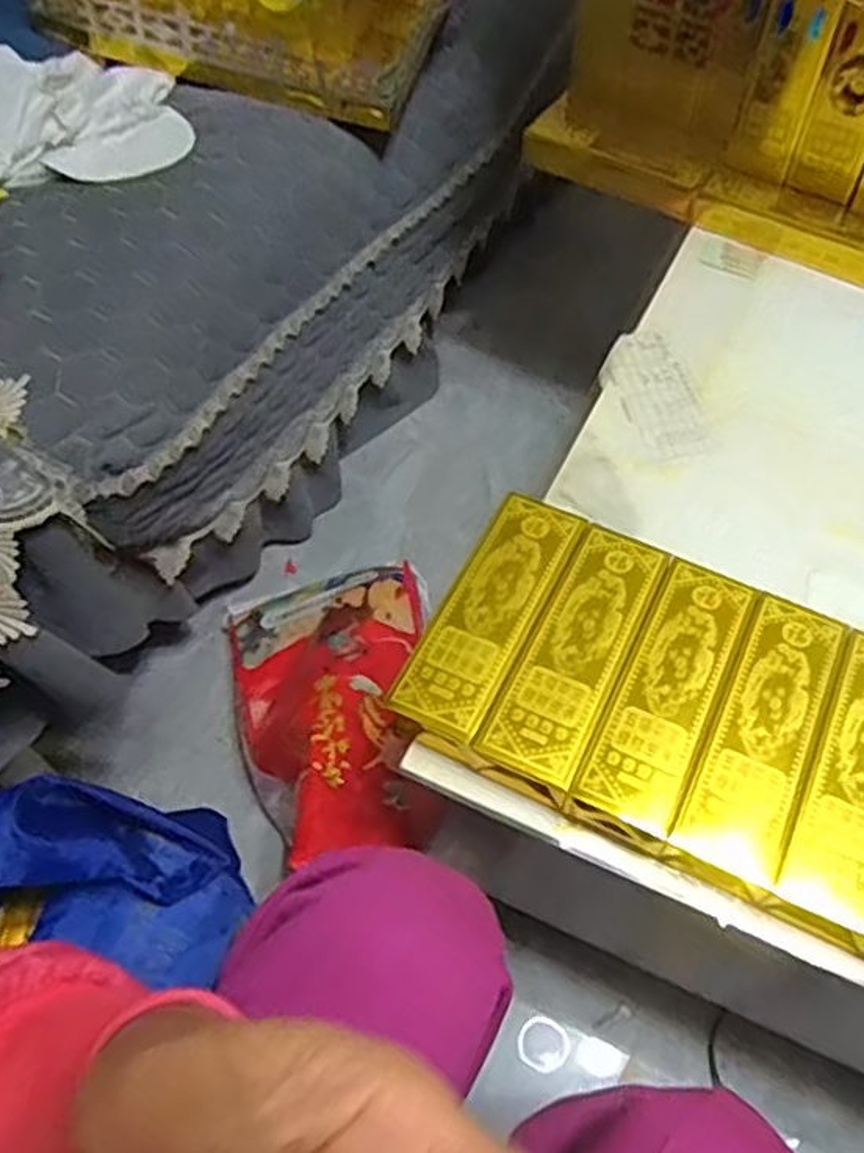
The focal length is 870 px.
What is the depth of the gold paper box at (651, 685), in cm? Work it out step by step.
Edge pixels: (720, 576), (611, 829)
Real size ≈ 18.6 cm
Apparent size = √((720 − 611)² + (829 − 576)²) = 275 px
Depth = focal length × real size / apparent size = 870 × 18.6 / 275 = 58.8 cm
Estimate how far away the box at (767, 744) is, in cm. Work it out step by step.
Edge pixels: (816, 613), (717, 869)
Real size ≈ 18.2 cm
Apparent size = √((816 − 717)² + (869 − 613)²) = 274 px
Depth = focal length × real size / apparent size = 870 × 18.2 / 274 = 57.8 cm
